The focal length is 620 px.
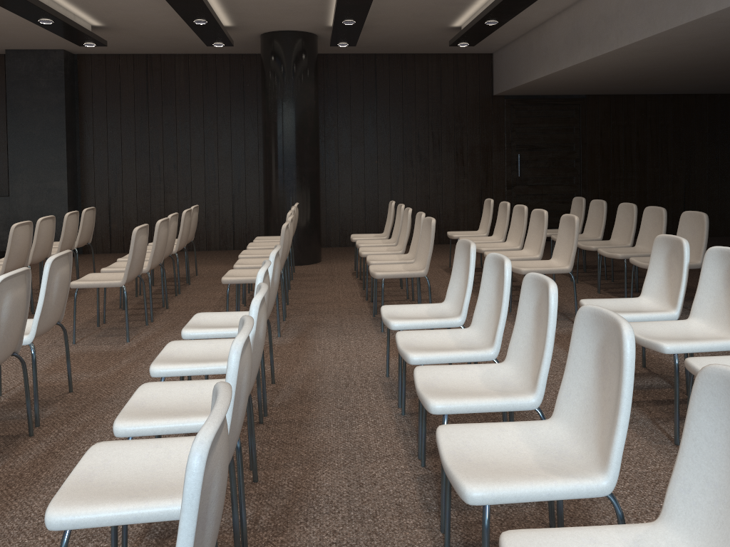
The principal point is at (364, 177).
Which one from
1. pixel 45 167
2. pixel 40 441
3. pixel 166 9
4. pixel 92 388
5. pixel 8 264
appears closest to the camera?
pixel 40 441

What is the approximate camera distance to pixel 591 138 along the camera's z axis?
10.5m

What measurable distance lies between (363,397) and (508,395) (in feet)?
4.79

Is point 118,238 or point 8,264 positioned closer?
point 8,264

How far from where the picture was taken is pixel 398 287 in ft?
22.5

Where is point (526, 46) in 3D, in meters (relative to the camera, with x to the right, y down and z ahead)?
(2.26, -1.83, 8.75)

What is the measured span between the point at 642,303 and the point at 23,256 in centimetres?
512

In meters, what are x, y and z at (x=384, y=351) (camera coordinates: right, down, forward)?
(0.14, 1.27, 4.54)

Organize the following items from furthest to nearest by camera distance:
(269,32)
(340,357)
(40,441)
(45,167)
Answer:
(45,167) → (269,32) → (340,357) → (40,441)

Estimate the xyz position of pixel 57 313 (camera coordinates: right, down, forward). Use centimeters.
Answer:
(-174, 78, 354)

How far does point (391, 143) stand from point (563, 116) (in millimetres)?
2971

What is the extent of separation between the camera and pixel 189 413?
90.3 inches

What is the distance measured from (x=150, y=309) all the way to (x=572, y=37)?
538 cm

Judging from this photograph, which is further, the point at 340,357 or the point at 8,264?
the point at 8,264

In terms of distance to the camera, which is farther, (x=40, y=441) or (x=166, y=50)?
(x=166, y=50)

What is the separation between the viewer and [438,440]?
6.71ft

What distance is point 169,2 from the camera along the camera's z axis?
591cm

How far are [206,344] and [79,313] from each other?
10.9 ft

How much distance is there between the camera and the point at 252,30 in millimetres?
8316

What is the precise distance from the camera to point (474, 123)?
10352 mm

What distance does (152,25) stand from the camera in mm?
7884

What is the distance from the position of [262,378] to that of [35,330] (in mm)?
1243

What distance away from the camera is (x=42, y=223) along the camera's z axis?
240 inches
